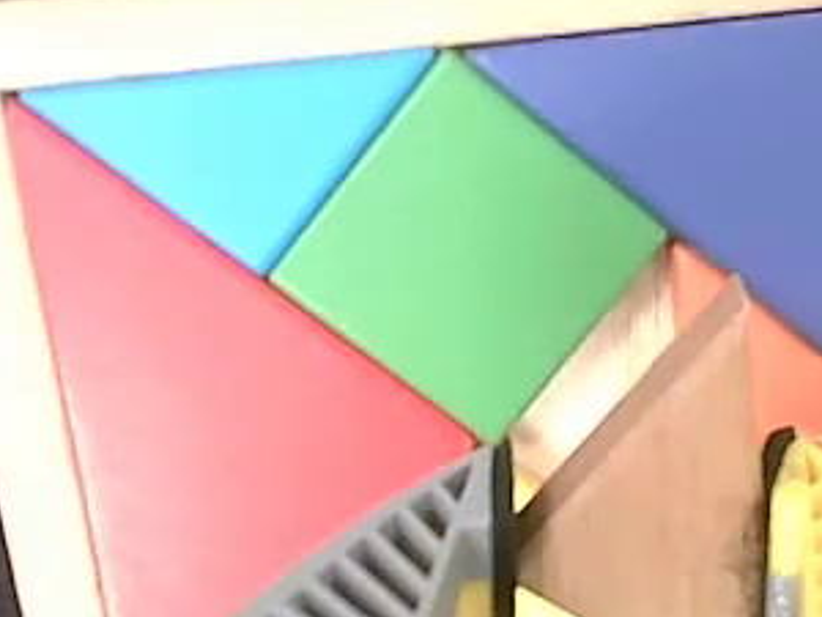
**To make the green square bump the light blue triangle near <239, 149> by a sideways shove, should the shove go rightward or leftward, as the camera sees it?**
Leftward

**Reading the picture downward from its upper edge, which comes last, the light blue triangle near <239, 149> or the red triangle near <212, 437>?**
The red triangle

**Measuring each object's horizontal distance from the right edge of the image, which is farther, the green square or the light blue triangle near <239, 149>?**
The light blue triangle

